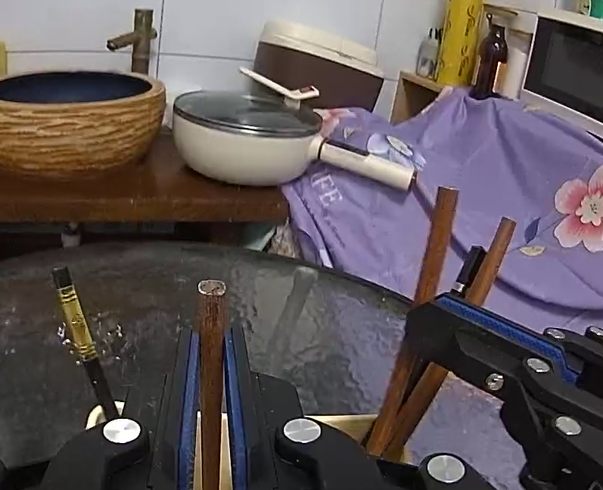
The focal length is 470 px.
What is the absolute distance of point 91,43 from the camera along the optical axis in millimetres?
949

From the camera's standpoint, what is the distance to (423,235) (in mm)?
821

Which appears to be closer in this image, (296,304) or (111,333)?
(111,333)

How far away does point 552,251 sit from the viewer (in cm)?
76.5

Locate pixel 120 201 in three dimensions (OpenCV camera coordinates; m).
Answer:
(-0.289, -0.070, 0.703)

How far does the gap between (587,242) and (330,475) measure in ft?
2.72

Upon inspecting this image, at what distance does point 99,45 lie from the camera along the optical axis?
3.151 ft

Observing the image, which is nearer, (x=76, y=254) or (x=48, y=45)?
(x=76, y=254)

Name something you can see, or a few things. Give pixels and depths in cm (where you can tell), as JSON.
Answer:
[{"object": "purple floral cloth", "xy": [555, 198], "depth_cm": 80.6}, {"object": "microwave", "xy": [601, 76], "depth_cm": 78.7}, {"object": "brown chopstick", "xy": [211, 319], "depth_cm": 11.8}, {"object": "white pan", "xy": [253, 148], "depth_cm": 76.1}, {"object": "wooden stand", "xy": [63, 198], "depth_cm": 67.2}, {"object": "gold band", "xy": [79, 334]}]

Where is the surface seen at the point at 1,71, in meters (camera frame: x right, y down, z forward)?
(-0.683, -0.405, 0.858)

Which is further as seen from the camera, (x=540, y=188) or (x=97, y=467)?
(x=540, y=188)

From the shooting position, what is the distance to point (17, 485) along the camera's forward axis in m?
0.06

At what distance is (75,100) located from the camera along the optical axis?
2.914ft

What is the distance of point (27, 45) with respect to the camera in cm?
88.5

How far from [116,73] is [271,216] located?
19.05 inches

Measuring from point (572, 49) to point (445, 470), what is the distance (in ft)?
3.54

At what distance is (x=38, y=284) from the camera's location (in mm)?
479
